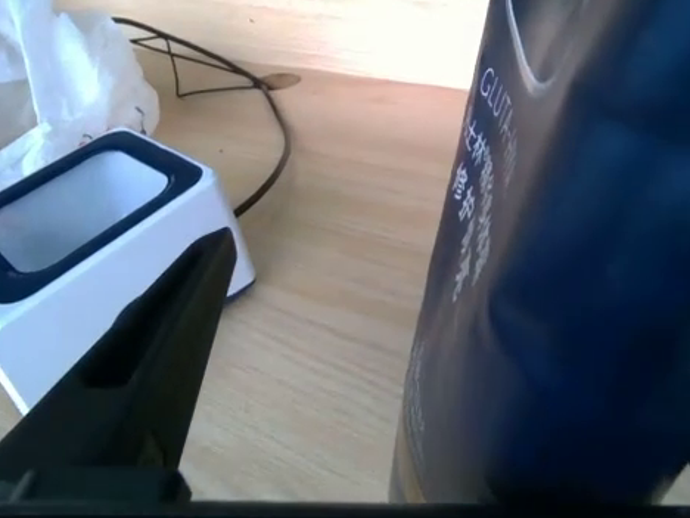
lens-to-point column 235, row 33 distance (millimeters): 524
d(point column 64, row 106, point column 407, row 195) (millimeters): 239
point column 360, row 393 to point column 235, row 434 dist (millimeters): 52
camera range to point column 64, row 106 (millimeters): 345
